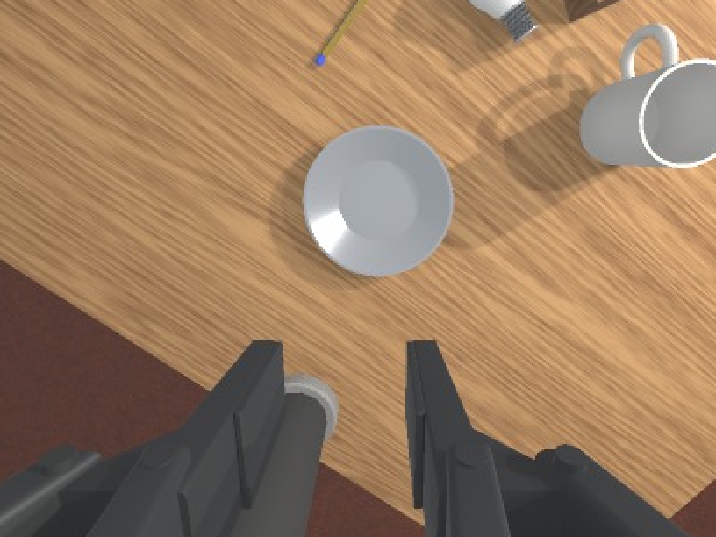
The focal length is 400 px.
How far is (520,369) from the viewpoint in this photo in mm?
457

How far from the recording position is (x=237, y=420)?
7.8cm

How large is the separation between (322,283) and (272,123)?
172 millimetres

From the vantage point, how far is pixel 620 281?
16.57 inches

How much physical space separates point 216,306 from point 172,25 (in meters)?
0.282

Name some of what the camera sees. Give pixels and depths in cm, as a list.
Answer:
- pencil [344, 23]: 36.4 cm
- plate [378, 200]: 41.0 cm
- mug [673, 113]: 35.0 cm

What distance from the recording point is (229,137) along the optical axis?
0.407 meters

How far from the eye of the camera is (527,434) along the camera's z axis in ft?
1.576

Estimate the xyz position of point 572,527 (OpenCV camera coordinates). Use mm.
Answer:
(31, 37, 56)

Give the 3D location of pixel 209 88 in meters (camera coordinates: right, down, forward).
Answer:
(-0.143, -0.175, 0.395)

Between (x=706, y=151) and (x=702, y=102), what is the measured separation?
4.9 centimetres

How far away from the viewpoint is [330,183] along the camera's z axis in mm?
403

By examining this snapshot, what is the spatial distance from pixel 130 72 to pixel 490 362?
48.0 cm

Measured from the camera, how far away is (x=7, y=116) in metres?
0.416

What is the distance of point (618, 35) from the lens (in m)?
0.356
